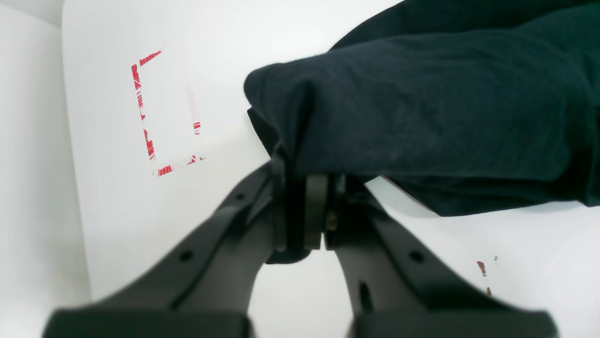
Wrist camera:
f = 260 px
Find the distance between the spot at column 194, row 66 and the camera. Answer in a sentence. The spot at column 194, row 66 appears at a camera distance of 11.6 inches.
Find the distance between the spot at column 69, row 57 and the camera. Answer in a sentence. The spot at column 69, row 57 appears at a camera distance of 15.7 inches.
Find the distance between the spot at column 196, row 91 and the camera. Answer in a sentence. The spot at column 196, row 91 appears at a camera distance of 11.5 inches.
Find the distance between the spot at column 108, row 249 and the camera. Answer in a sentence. The spot at column 108, row 249 appears at a camera distance of 13.1 inches.
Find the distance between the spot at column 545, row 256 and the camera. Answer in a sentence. The spot at column 545, row 256 appears at a camera distance of 6.8 inches.
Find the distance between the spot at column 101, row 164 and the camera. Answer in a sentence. The spot at column 101, row 164 appears at a camera distance of 13.7 inches.
